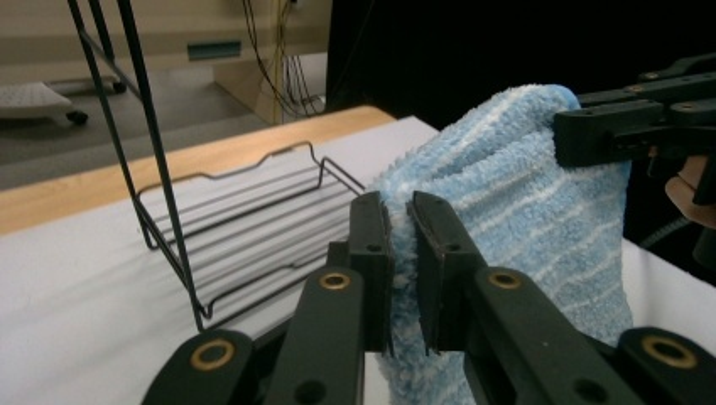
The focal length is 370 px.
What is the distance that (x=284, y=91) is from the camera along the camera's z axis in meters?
1.775

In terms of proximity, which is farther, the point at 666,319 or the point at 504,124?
the point at 666,319

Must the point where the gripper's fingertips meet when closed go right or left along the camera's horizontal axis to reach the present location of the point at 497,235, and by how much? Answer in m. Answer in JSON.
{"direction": "right", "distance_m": 0.041}

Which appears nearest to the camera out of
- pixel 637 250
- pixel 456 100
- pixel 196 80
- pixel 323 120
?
pixel 637 250

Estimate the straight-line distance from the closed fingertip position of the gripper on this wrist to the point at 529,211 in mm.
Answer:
69

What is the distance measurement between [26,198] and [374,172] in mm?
390

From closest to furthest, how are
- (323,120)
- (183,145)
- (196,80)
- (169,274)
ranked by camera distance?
(169,274)
(323,120)
(183,145)
(196,80)

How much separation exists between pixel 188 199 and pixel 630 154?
387 millimetres

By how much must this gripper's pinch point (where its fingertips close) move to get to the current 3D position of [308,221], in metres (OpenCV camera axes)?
(-0.065, 0.013, 0.289)

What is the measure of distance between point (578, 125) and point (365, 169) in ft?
1.193

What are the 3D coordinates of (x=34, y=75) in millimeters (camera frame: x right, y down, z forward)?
(-969, -383, 1089)

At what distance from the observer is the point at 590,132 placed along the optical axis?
0.148m

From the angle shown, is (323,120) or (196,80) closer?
(323,120)

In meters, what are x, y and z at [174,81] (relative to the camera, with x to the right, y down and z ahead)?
(-0.988, -0.651, 1.960)

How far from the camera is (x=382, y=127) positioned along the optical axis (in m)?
0.612

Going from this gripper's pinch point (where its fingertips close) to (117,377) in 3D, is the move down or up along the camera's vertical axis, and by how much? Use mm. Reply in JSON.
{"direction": "down", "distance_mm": 111}

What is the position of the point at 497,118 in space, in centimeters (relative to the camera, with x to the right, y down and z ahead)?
(5.7, -3.5, 15.1)

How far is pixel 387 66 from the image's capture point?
1.402 metres

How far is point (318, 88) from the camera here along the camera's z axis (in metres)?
2.095

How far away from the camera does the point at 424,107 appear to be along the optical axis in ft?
4.355

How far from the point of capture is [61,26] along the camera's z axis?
1.072 m

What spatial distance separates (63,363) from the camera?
24.8 centimetres

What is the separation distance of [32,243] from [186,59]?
1.246 metres

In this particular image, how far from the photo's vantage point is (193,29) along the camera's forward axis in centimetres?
132.2

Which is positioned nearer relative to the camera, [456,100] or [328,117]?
[328,117]

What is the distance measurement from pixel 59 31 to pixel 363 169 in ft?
3.785

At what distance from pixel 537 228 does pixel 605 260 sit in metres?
0.041
